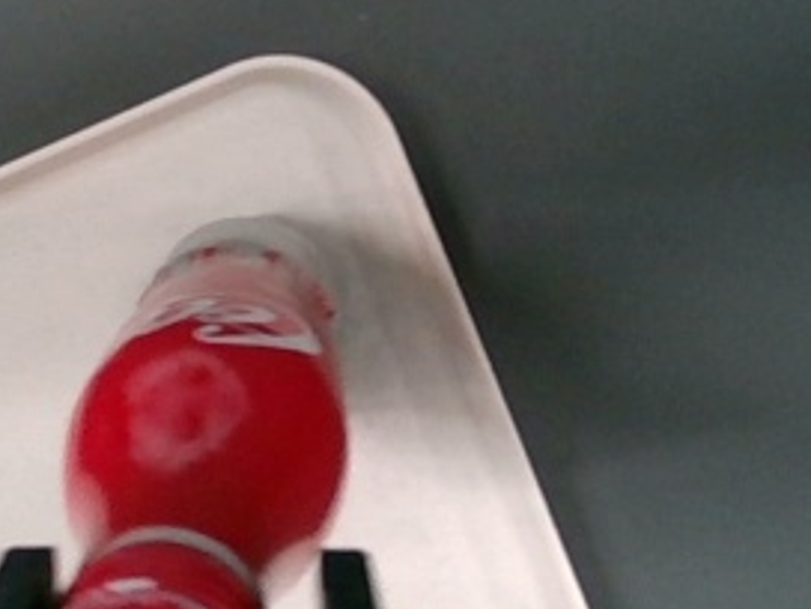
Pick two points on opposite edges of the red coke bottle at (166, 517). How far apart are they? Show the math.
Physical size ≈ 3.9 cm
Edges: (68, 482), (297, 565)
Size in pixels = √((297 − 68)² + (565 − 482)²) = 244 px
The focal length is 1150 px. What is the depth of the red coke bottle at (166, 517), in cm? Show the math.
Depth = focal length × physical size / size in pixels = 1150 × 3.9 / 244 = 18.4 cm
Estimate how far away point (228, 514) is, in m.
0.171
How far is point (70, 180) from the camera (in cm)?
32.6
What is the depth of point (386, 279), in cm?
30.8
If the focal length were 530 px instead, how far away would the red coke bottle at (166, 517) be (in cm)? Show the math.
Depth = focal length × physical size / size in pixels = 530 × 3.9 / 244 = 8.5 cm
